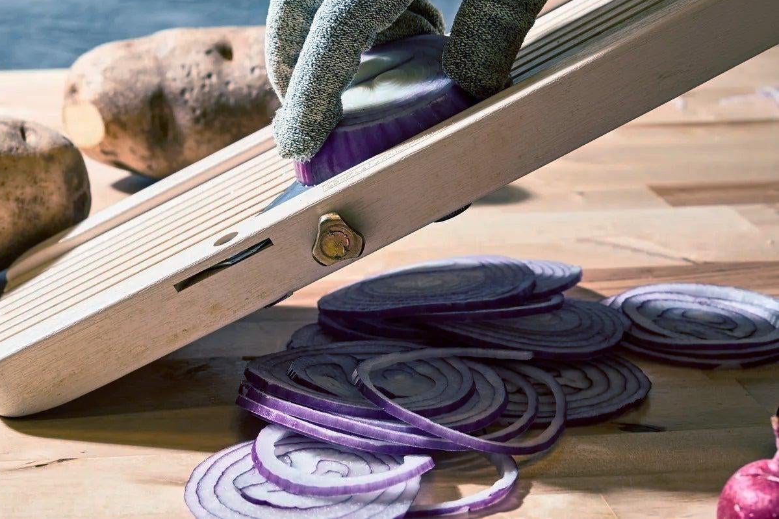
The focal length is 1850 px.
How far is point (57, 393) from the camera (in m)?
0.560
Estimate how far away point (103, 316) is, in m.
0.544
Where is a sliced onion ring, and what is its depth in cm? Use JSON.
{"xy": [433, 290], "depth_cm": 61.6}
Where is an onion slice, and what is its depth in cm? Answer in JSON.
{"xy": [269, 501], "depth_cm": 50.6}
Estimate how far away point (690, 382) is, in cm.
57.4
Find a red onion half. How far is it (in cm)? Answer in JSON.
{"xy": [387, 105], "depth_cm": 55.2}
